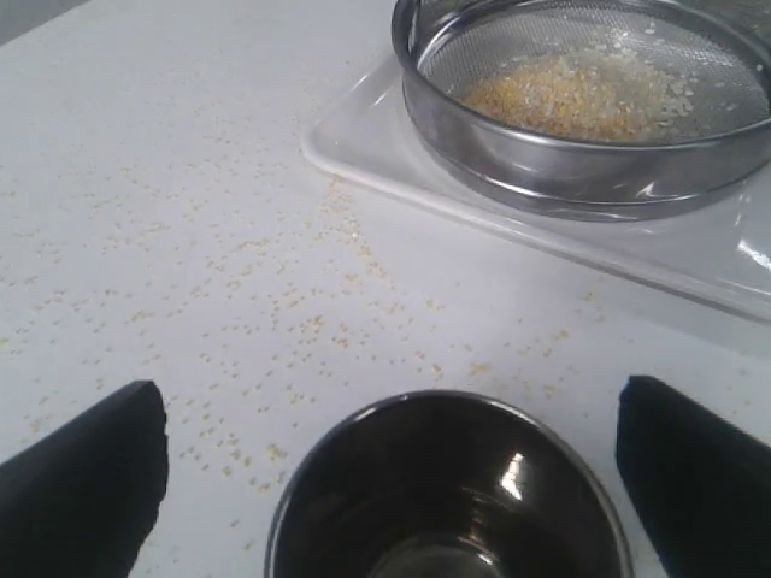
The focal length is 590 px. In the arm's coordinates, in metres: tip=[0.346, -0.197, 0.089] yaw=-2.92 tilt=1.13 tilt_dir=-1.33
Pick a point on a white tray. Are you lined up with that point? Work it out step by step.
White tray: at (707, 253)
Spot straight below the gripper: (399, 505)
Error right in the image ~ 0.131 m
Error up in the image ~ 0.117 m
Image right, in the arm's axes = (cos(yaw), sin(yaw)) = (cos(-2.92), sin(-2.92)) = (-0.976, -0.220)
Image up, in the arm's axes = (-sin(yaw), cos(yaw)) = (0.220, -0.976)
Move = error right * image right + error up * image up = 0.131 * (-0.976, -0.220) + 0.117 * (0.220, -0.976) = (-0.102, -0.143) m
Target = tip + move = (0.346, -0.197) + (-0.102, -0.143) = (0.244, -0.340) m
Length of the move = sqrt((-0.102)**2 + (-0.143)**2) = 0.176 m
Lined up (within 0.02 m)? 0.176 >= 0.02, so no
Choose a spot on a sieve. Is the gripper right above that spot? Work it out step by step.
Sieve: at (707, 139)
Spot straight below the gripper: (399, 505)
Error right in the image ~ 0.121 m
Error up in the image ~ 0.134 m
Image right, in the arm's axes = (cos(yaw), sin(yaw)) = (cos(-2.92), sin(-2.92)) = (-0.976, -0.220)
Image up, in the arm's axes = (-sin(yaw), cos(yaw)) = (0.220, -0.976)
Move = error right * image right + error up * image up = 0.121 * (-0.976, -0.220) + 0.134 * (0.220, -0.976) = (-0.089, -0.157) m
Target = tip + move = (0.346, -0.197) + (-0.089, -0.157) = (0.257, -0.354) m
Length of the move = sqrt((-0.089)**2 + (-0.157)**2) = 0.180 m
Lined up (within 0.02 m)? 0.180 >= 0.02, so no
